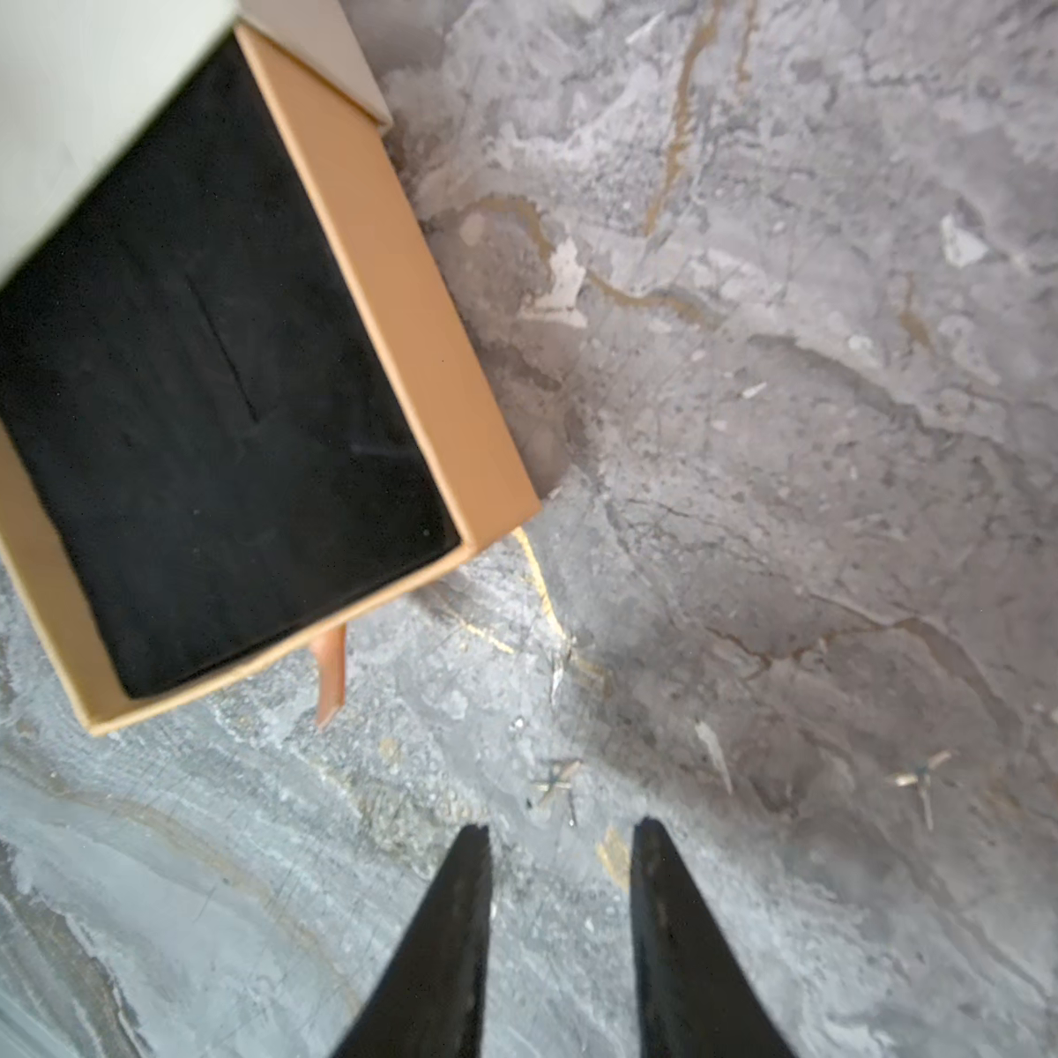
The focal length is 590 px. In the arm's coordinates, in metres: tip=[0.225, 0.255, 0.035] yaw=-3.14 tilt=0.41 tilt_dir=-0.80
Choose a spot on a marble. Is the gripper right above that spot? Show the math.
Marble: pixel (956, 314)
Where the gripper would land: (606, 773)
Error right in the picture ≈ 0.052 m
Error up in the picture ≈ 0.080 m
Picture right, in the arm's axes = (cos(yaw), sin(yaw)) = (cos(-3.14), sin(-3.14)) = (-1.000, -0.002)
Picture up, in the arm's axes = (-sin(yaw), cos(yaw)) = (0.002, -1.000)
Move = error right · picture right + error up · picture up = 0.052 · (-1.000, -0.002) + 0.080 · (0.002, -1.000) = (-0.052, -0.080) m
Target = tip + move = (0.225, 0.255) + (-0.052, -0.080) = (0.173, 0.175) m
Distance to move = √((-0.052)² + (-0.080)²) = 0.095 m
Lined up (within 0.02 m)? 0.095 ≥ 0.02, so no
